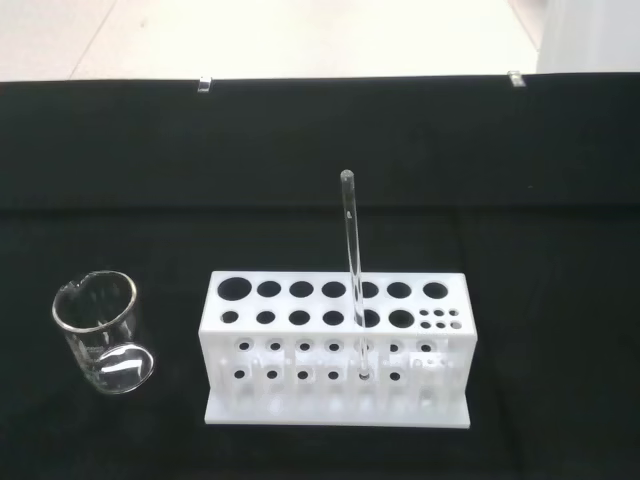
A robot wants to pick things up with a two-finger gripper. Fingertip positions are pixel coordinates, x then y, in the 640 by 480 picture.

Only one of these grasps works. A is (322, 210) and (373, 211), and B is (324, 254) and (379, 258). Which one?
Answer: A

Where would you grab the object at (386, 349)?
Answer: [[338, 224], [339, 195]]

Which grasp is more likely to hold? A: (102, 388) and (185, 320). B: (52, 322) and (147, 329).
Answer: B

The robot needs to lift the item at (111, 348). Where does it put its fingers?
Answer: [[49, 341], [153, 302]]

